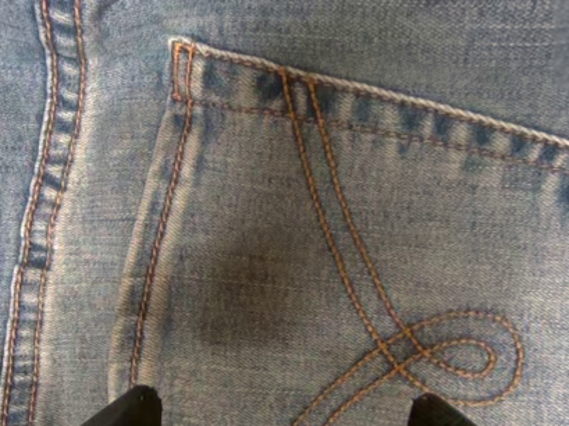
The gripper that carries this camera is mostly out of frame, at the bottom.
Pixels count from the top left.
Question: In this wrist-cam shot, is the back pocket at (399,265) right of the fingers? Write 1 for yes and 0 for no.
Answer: 1

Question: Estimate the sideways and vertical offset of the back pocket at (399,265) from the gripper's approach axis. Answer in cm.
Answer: You'd move 2.8 cm right and 2.2 cm up.

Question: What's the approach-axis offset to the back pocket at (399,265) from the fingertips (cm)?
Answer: Estimated 2.5 cm.

